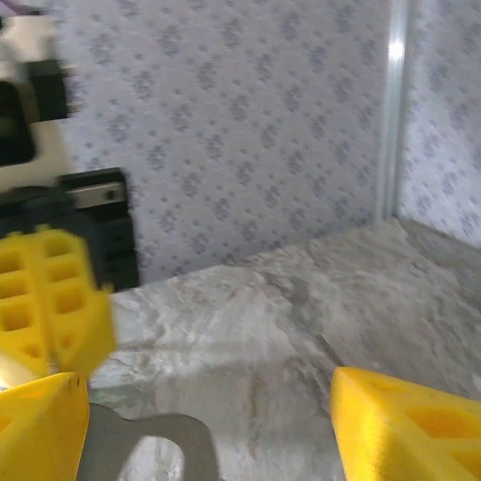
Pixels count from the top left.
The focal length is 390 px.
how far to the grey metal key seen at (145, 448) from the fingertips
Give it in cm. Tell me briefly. approx 40.4cm
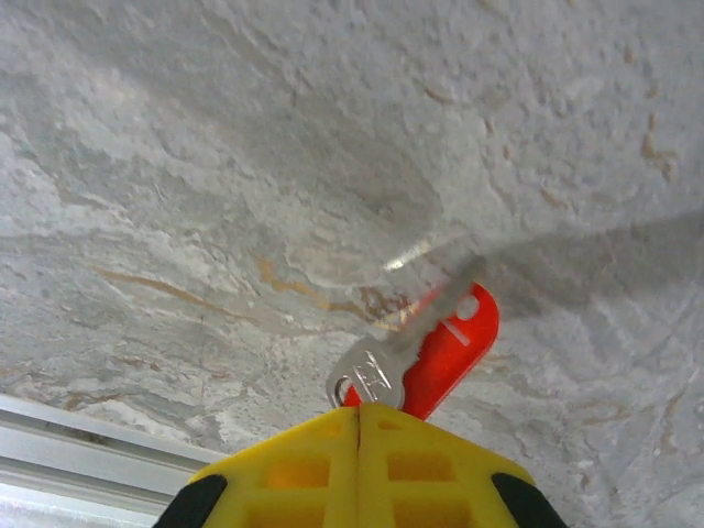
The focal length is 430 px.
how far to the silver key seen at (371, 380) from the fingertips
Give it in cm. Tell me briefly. approx 1.6cm
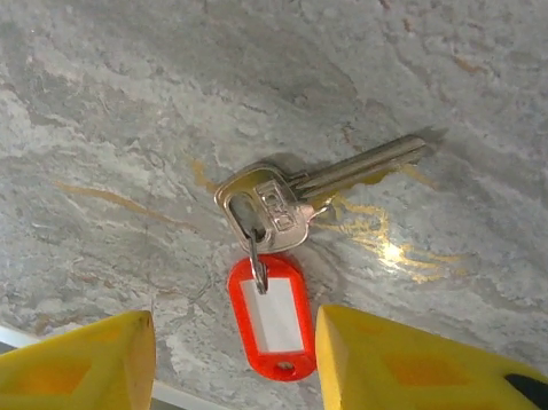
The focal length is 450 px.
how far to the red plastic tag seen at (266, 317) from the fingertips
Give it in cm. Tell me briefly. approx 4.2cm
